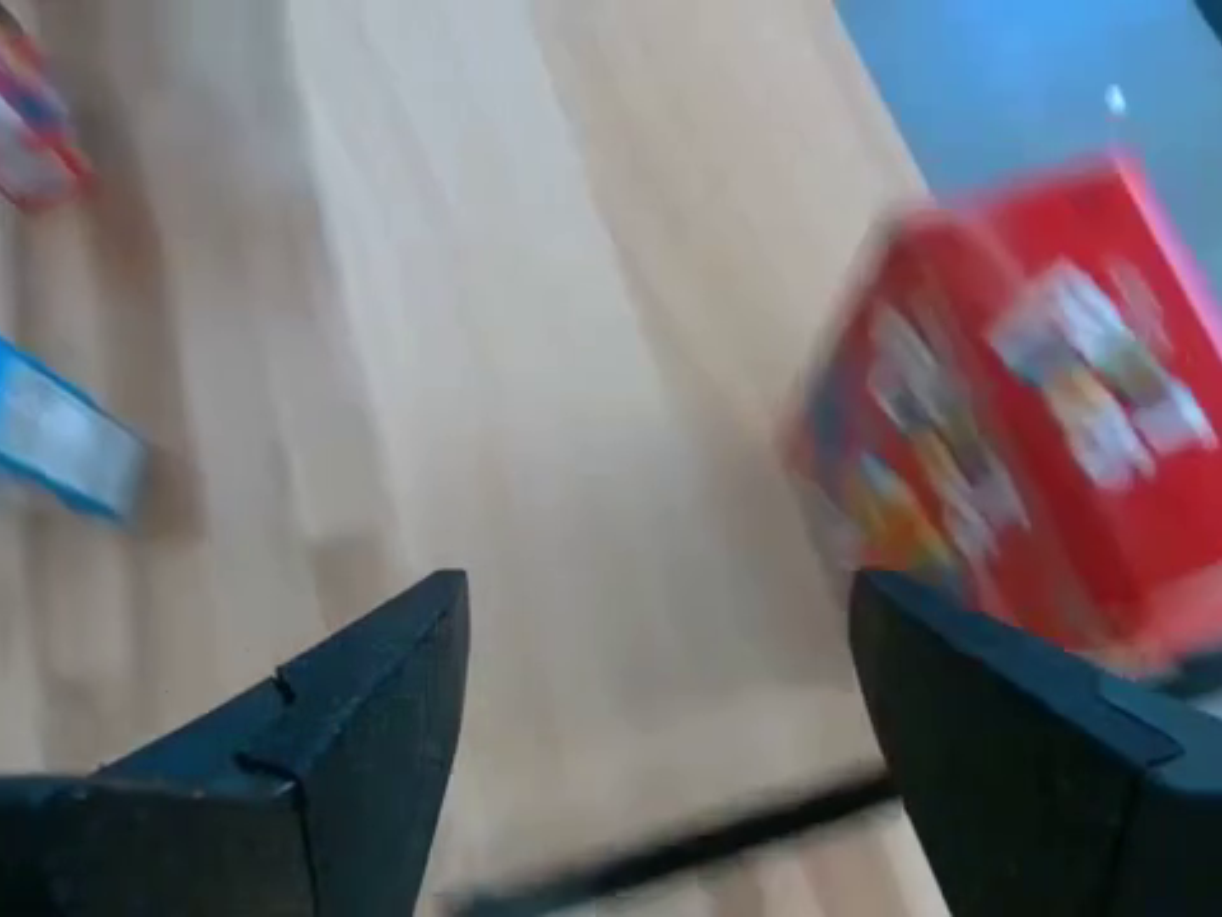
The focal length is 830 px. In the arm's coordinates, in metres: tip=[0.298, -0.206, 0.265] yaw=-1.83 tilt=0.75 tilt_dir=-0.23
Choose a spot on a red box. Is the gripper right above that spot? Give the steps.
Red box: at (1047, 459)
Where the gripper would land: (643, 702)
Offset right in the picture ≈ 0.055 m
Offset up in the picture ≈ 0.021 m
Picture right, in the arm's axes = (cos(yaw), sin(yaw)) = (cos(-1.83), sin(-1.83)) = (-0.256, -0.967)
Picture up, in the arm's axes = (-sin(yaw), cos(yaw)) = (0.967, -0.256)
Move = offset right × picture right + offset up × picture up = 0.055 × (-0.256, -0.967) + 0.021 × (0.967, -0.256) = (0.006, -0.059) m
Target = tip + move = (0.298, -0.206) + (0.006, -0.059) = (0.304, -0.265) m
Distance to move = √(0.006² + (-0.059)²) = 0.059 m
Lined up (within 0.02 m)? 0.059 ≥ 0.02, so no
